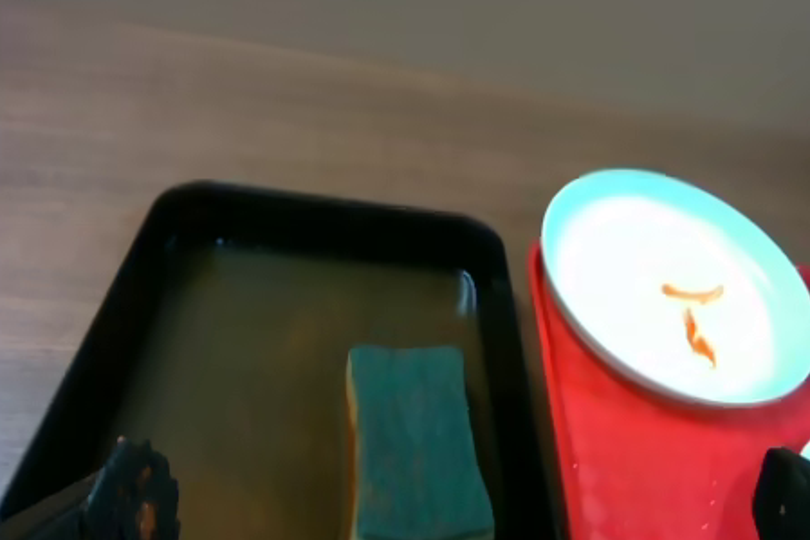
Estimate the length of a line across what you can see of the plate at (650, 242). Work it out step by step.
Actual size ≈ 17.9 cm
Opposite edges: (550, 206), (805, 376)
Apparent size = √((805 - 550)² + (376 - 206)²) = 306 px
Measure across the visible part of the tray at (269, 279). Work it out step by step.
Actual size ≈ 19.2 cm
Opposite edges: (60, 390), (529, 390)
Apparent size = 529 - 60 = 469 px
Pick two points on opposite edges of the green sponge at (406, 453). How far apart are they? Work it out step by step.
Actual size ≈ 4.9 cm
Opposite edges: (355, 454), (475, 452)
Apparent size = √((475 - 355)² + (454 - 452)²) = 120 px
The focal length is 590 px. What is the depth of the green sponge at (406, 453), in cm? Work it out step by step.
Depth = focal length · actual size / apparent size = 590 · 4.9 / 120 = 24.1 cm
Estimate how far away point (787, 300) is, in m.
0.379
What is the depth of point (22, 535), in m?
0.066
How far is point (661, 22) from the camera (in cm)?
57.8
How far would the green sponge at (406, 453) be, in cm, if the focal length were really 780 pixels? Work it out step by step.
Depth = focal length · actual size / apparent size = 780 · 4.9 / 120 = 31.9 cm
